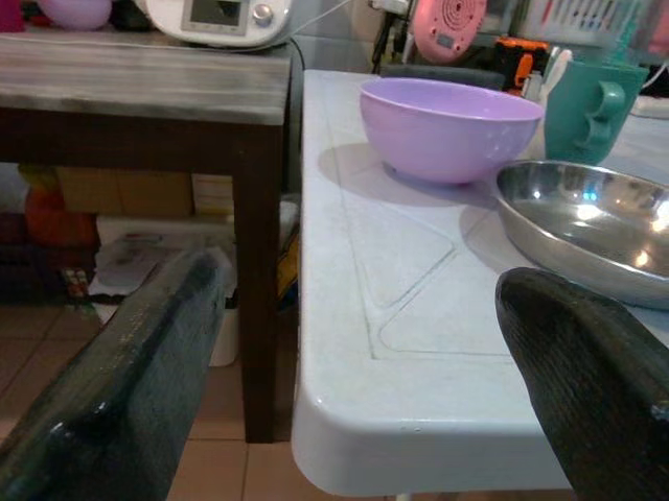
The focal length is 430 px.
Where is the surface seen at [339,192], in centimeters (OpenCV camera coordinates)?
(0.1, -4.1, 31.5)

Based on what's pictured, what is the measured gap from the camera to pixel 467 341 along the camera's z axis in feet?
0.62

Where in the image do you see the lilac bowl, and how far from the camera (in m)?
(448, 125), 0.275 m

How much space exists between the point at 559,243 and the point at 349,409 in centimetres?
13.8

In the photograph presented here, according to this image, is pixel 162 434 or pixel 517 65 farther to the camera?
pixel 517 65

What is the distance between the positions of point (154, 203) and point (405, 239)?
35.95 inches

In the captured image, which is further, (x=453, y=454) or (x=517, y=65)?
(x=517, y=65)

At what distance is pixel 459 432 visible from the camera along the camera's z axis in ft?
0.48

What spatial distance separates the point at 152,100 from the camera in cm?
47.5

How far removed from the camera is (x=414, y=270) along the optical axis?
0.765 feet

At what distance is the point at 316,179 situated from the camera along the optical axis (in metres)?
0.33

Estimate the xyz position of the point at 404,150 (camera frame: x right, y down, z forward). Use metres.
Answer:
(0.048, -0.071, 0.309)

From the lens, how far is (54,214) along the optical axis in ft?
3.37

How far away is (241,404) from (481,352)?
871mm

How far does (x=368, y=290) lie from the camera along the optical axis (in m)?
0.21

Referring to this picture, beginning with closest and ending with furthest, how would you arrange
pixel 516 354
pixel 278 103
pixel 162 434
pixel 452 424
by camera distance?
pixel 162 434 < pixel 516 354 < pixel 452 424 < pixel 278 103

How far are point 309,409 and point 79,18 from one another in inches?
38.89

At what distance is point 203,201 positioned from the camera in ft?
3.49
